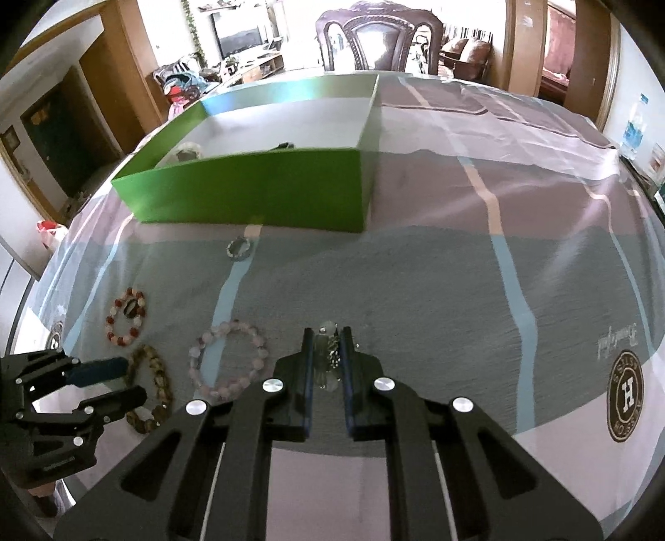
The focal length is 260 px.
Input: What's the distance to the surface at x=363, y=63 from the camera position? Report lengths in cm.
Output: I'd say 69.2 centimetres.
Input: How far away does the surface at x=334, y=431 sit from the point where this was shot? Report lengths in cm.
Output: The surface at x=334, y=431 sits about 12.2 centimetres away.
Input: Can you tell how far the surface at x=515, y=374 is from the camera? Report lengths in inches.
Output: Its depth is about 4.7 inches.
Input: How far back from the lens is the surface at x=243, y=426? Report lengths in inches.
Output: About 2.3 inches.
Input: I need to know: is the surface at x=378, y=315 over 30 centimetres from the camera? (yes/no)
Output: no
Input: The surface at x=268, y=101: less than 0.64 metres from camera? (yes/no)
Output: yes
